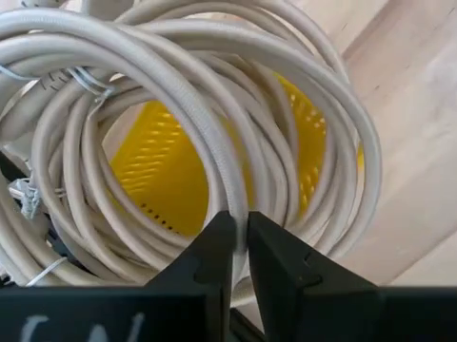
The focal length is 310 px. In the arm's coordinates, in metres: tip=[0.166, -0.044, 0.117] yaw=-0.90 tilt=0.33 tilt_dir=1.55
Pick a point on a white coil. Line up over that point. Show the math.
White coil: at (228, 205)
Spot straight below the gripper: (272, 174)
Gap right in the image ≈ -0.005 m
Gap up in the image ≈ 0.009 m (as if seen from straight overhead; perspective puts the point's pixel below the landing spot)
Image right, in the arm's axes = (cos(yaw), sin(yaw)) = (cos(-0.90), sin(-0.90)) = (0.622, -0.783)
Image up, in the arm's axes = (-sin(yaw), cos(yaw)) = (0.783, 0.622)
Move = gap right × image right + gap up × image up = -0.005 × (0.622, -0.783) + 0.009 × (0.783, 0.622) = (0.004, 0.010) m
Target = tip + move = (0.166, -0.044) + (0.004, 0.010) = (0.170, -0.034) m
Length of the move = √(0.004² + 0.010²) = 0.011 m
Already lined up (within 0.02 m)? 0.011 < 0.02, so yes
